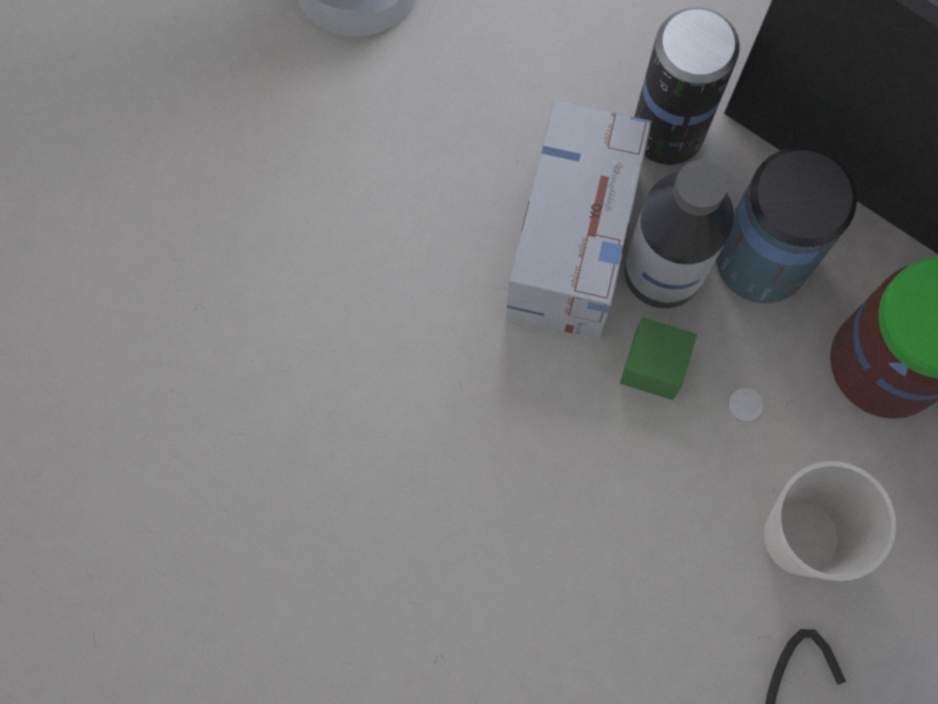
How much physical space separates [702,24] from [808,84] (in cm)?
8.6

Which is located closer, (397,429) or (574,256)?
(574,256)

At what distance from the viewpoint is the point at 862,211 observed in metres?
0.908

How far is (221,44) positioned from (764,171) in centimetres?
41.6

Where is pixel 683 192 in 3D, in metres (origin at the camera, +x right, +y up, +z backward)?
(0.126, 0.093, -0.745)

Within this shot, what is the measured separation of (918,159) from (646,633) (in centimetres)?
35.3

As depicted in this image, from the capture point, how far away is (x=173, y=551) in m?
0.846

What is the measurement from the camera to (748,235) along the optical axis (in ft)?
2.647

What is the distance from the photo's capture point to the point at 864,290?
89.2cm

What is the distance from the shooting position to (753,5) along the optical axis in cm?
95.2

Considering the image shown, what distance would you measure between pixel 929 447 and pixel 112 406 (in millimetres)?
557

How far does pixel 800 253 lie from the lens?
31.02 inches

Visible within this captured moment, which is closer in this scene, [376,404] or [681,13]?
[681,13]

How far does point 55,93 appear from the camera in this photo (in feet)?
3.066

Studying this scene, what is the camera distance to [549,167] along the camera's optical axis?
2.725ft

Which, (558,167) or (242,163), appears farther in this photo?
(242,163)

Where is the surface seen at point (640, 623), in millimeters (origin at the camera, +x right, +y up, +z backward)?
(112, -177, -832)
